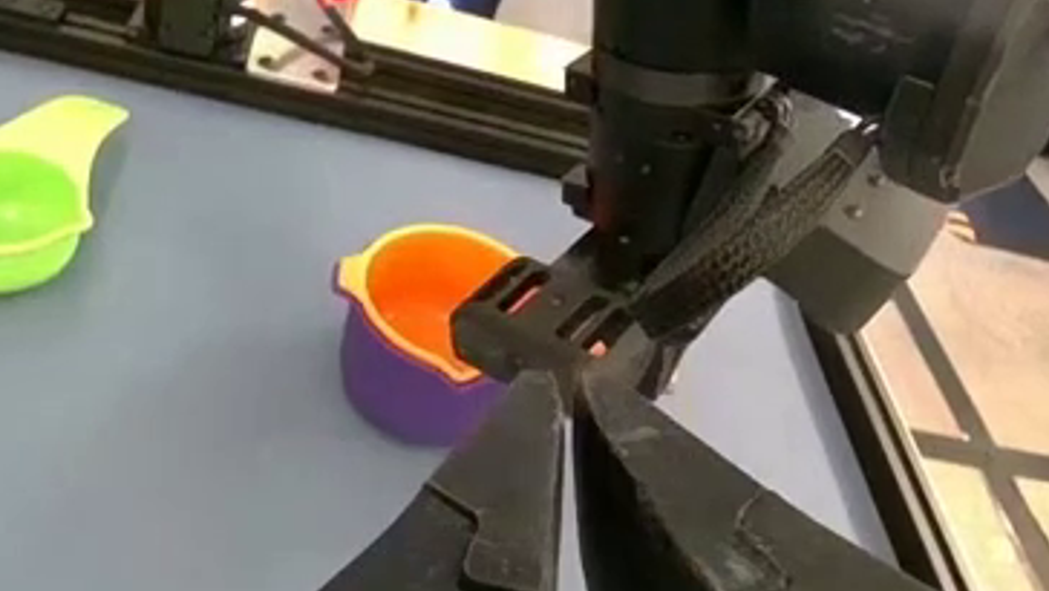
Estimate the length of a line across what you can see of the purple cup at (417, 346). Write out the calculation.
Physical span ≈ 8.8 cm
Endpoints: (409, 442), (428, 226)
Span in the image = √((428 − 409)² + (442 − 226)²) = 217 px
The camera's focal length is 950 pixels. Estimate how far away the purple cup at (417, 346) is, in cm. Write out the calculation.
Depth = focal length × physical span / span in the image = 950 × 8.8 / 217 = 38.5 cm
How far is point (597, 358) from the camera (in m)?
0.261
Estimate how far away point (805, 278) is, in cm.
27.8
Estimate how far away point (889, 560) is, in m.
0.412
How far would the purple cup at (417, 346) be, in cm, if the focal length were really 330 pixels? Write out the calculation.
Depth = focal length × physical span / span in the image = 330 × 8.8 / 217 = 13.4 cm
